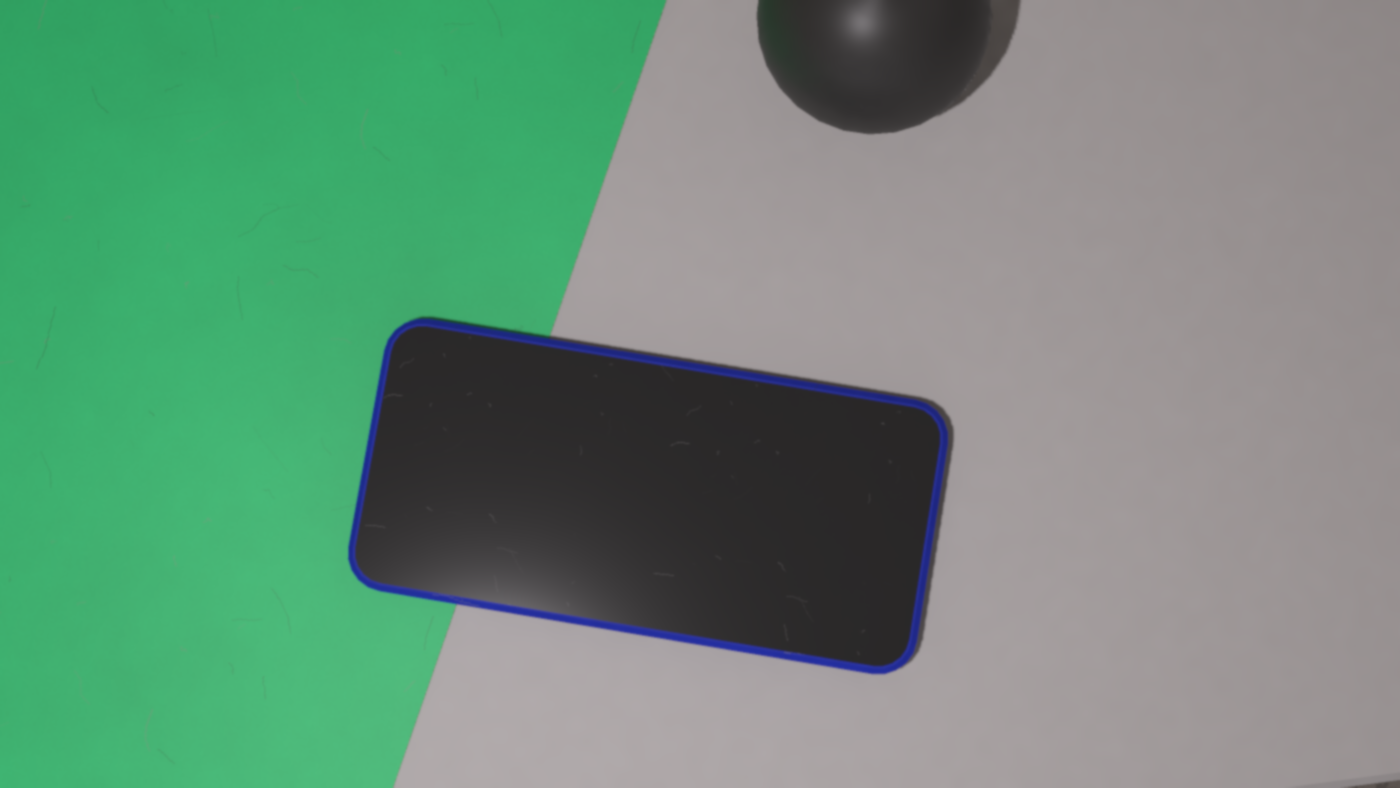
Operator: Could you tell me how far apart the spot at pixel (760, 387) and the phone located at (649, 496) really are, in inches?
Robot: 1.5 inches
Operator: How much distance separates the camera from the spot at pixel (749, 389), in inches?
Robot: 22.2 inches
Operator: Check: the spot at pixel (586, 563) nearer than 10 inches to camera? True or false?
Robot: false
Operator: Tell me the distance between the camera and the phone located at (649, 496). Use inches.
Robot: 22.1 inches
Operator: Camera-to-spot at pixel (67, 263) range, in inches?
Robot: 22.7 inches
Operator: Let me know the depth of the spot at pixel (943, 208). Use inches.
Robot: 22.7 inches
Operator: The spot at pixel (760, 387) is how far from the camera, in inches?
Robot: 22.2 inches
